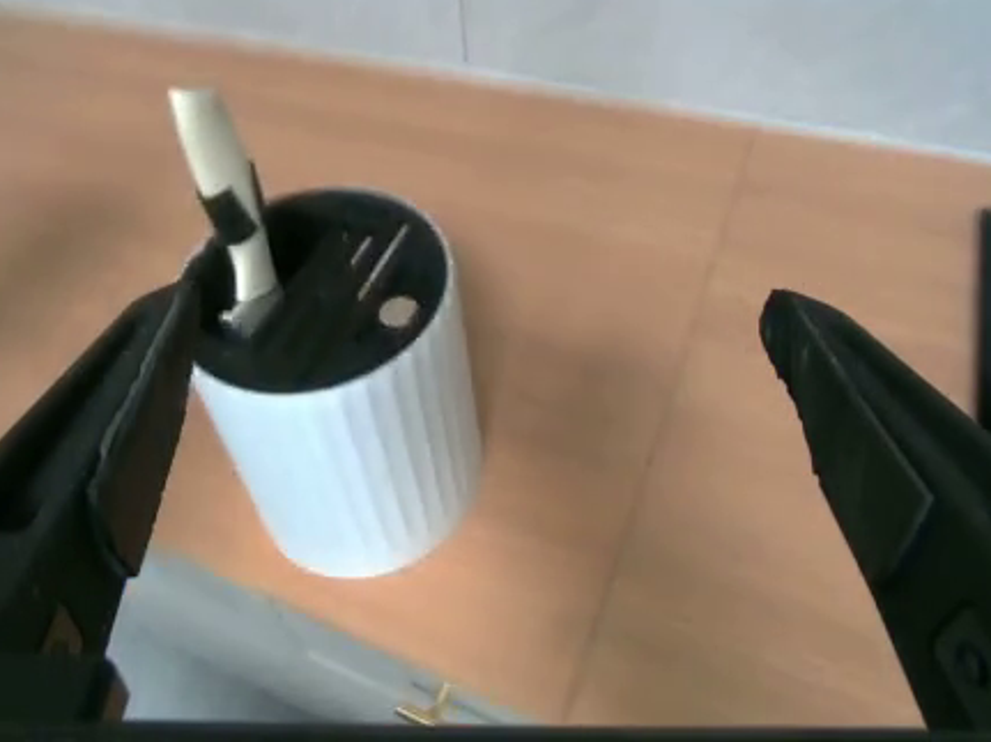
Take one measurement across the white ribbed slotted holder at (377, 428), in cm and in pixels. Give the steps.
Physical span ≈ 14.2 cm
Edge pixels: (248, 493), (470, 382)
Apparent span = √((470 − 248)² + (493 − 382)²) = 248 px
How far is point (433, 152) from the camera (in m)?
0.801
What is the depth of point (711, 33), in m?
0.729
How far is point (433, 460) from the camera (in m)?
0.425
